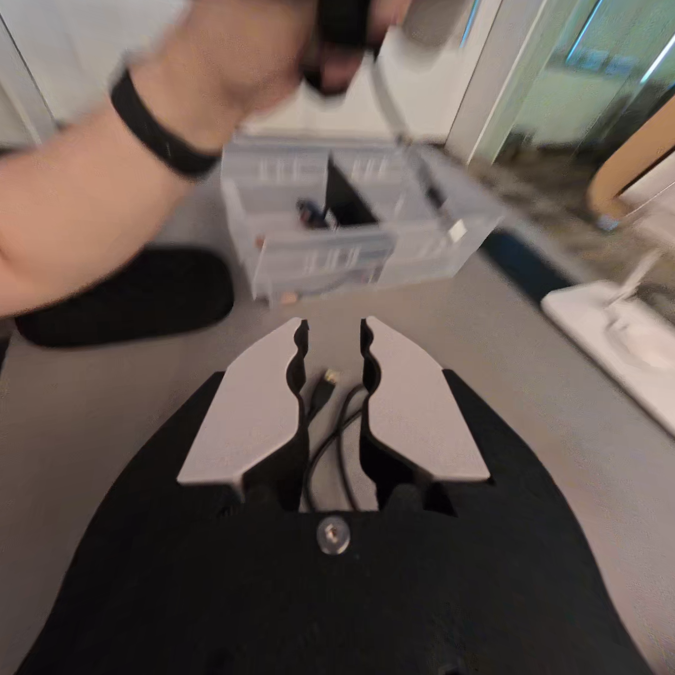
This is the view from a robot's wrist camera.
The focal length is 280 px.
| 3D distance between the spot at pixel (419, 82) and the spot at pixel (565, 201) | 67.9 in |
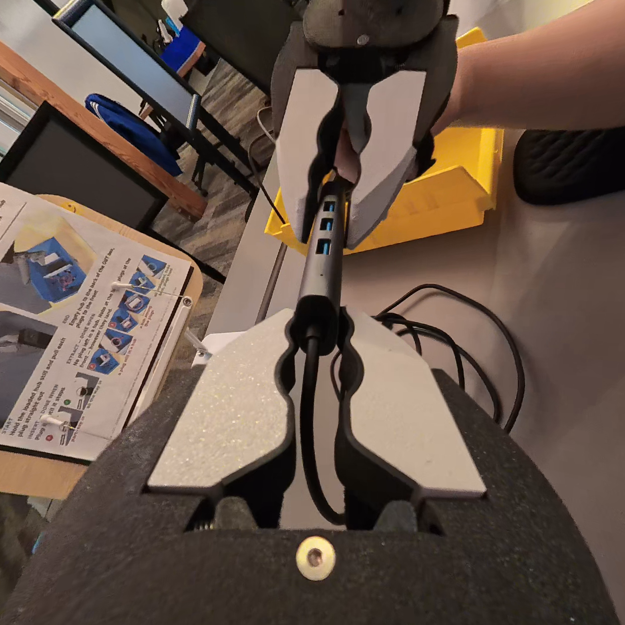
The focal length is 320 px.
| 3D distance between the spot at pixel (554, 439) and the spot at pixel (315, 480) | 9.6 in |
